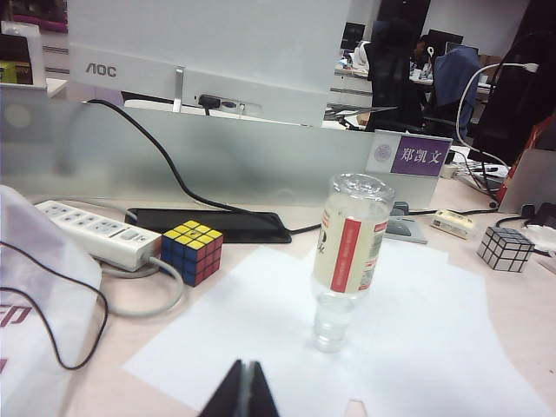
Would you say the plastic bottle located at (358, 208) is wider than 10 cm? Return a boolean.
False
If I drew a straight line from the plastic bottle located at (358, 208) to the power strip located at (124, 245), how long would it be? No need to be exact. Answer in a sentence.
The real-world distance between the plastic bottle located at (358, 208) and the power strip located at (124, 245) is approximately 31 cm.
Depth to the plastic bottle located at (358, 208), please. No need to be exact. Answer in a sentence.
In camera coordinates, the plastic bottle located at (358, 208) has a depth of 36 cm.
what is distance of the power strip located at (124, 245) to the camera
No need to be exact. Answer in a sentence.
By my estimate, the power strip located at (124, 245) is 50 cm from the camera.
